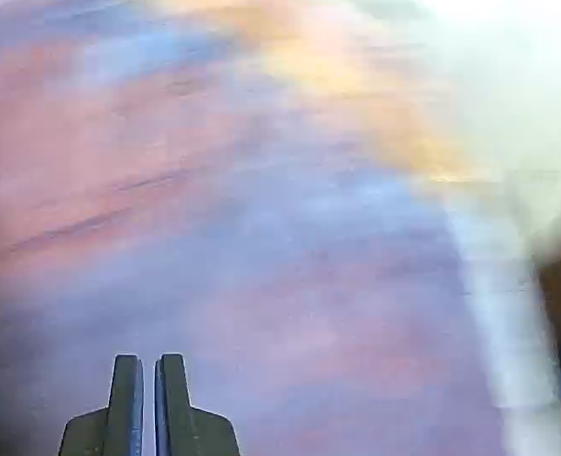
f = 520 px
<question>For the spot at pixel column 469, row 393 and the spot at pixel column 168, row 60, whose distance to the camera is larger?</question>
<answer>the spot at pixel column 168, row 60</answer>
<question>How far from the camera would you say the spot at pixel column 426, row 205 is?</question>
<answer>0.627 meters</answer>
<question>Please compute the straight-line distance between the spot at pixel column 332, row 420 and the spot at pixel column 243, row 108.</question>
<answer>0.328 meters</answer>
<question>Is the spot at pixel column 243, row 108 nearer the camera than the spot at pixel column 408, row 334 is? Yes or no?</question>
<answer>no</answer>
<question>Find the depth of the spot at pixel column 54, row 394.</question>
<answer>0.237 meters</answer>
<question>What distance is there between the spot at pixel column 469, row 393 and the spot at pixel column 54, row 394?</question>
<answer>0.352 meters</answer>
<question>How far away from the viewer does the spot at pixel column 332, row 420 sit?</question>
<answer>0.329 meters</answer>
